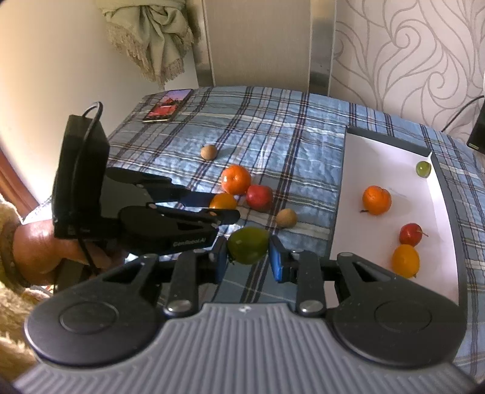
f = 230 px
Tell me if the red fruit @ (258, 196) would slide into a 5 centimeters opening without touching the sides.
Answer:
yep
Not the length, the width: how wide is the orange fruit @ (236, 178)? [centimeters] Number only.
Answer:
3.8
Is the plaid cloth @ (287, 136) or is the orange fruit @ (236, 178) the farther one from the camera?
Answer:
plaid cloth
